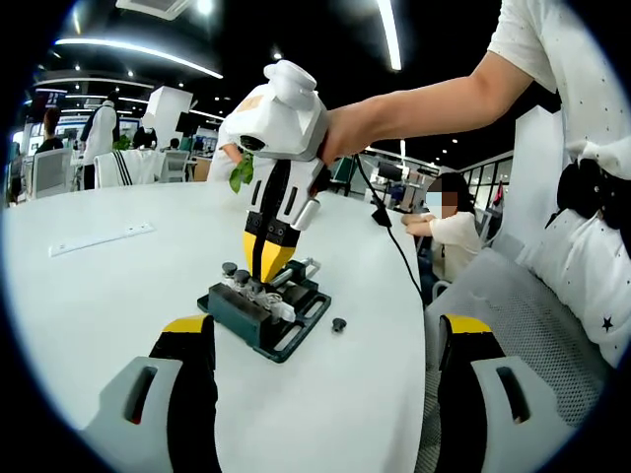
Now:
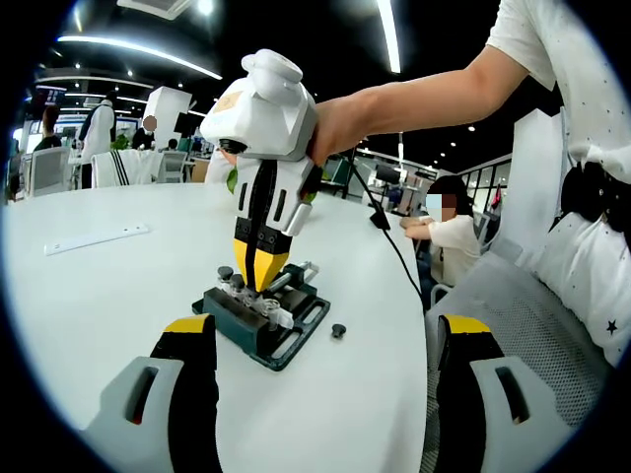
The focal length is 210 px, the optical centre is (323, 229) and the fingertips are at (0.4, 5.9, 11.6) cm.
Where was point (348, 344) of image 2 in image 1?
[349, 338]
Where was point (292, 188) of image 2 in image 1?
[302, 186]
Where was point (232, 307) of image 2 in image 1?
[236, 302]
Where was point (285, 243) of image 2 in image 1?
[293, 237]
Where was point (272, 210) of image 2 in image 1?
[283, 205]
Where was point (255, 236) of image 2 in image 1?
[265, 229]
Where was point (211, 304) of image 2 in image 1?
[216, 299]
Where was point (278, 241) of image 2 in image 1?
[286, 234]
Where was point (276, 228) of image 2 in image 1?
[286, 221]
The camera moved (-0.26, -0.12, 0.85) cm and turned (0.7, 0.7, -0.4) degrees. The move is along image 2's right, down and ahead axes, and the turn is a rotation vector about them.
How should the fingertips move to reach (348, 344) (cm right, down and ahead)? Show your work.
In image 1: (349, 338)
Lens distortion: too large to triangulate
Estimated depth ≈ 23.4 cm
Right of the camera ≈ 3.2 cm
Down from the camera ≈ 14.5 cm
From the fingertips = (right, down, depth) - fingertips = (3.2, 14.5, 23.4) - (0.4, 5.9, 11.6) = (2.8, 8.6, 11.8) cm
Would the fingertips close on that exact spot? no
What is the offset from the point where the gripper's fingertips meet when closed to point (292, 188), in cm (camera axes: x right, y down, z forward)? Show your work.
In image 1: (302, 186)
Lens distortion: small
Without the rotation = (302, 186) rotated by (-0.7, -0.7, 0.4) degrees = (300, 188)
Disparity in x = 300 - 292 = 8 px, too small to triangulate
Estimated depth ≈ 16.4 cm
Right of the camera = (x - centre x) × depth / focal length = (292 - 323) × 16.4 / 210 = -2.4 cm
Down from the camera = (y - centre y) × depth / focal length = (188 - 229) × 16.4 / 210 = -3.2 cm
From the fingertips = (right, down, depth) - fingertips = (-2.4, -3.2, 16.4) - (0.4, 5.9, 11.6) = (-2.8, -9.1, 4.8) cm
Would the fingertips close on that exact spot? no
